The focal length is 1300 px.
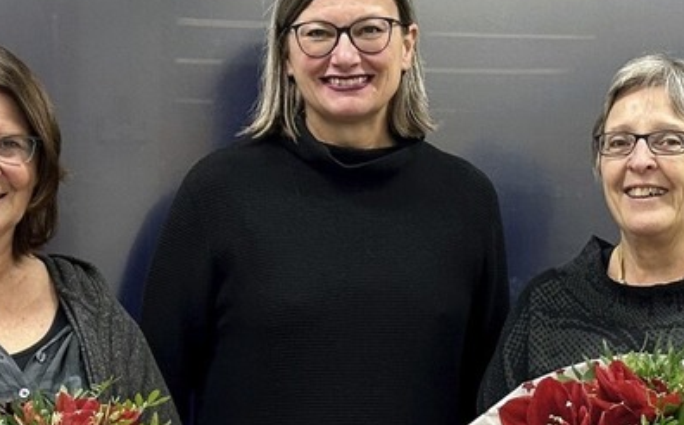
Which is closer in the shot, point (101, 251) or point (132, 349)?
point (132, 349)

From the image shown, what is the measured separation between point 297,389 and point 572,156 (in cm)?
92

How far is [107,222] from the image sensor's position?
9.03 ft

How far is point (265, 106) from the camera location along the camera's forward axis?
2452mm

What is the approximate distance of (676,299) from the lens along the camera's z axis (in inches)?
82.5

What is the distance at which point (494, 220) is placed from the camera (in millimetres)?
2506

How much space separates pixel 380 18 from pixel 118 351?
77 centimetres

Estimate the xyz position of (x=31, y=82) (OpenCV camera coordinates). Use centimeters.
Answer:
(-48, -20, 201)

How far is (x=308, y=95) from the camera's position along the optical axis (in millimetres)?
2363

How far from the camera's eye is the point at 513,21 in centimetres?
282

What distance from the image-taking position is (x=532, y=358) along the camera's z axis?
216cm

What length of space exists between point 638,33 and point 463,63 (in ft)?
1.28

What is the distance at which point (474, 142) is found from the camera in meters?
2.84

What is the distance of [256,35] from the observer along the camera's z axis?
9.06ft

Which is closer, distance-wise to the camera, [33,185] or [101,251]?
[33,185]

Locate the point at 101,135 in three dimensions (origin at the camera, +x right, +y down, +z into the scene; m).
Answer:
(-0.51, -0.16, 2.73)

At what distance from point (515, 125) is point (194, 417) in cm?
93

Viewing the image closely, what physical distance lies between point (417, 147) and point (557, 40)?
551 millimetres

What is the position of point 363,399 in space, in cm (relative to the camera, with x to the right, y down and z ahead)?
(4, 33, 229)

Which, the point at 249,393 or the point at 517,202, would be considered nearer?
the point at 249,393

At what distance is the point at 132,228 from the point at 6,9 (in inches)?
20.7
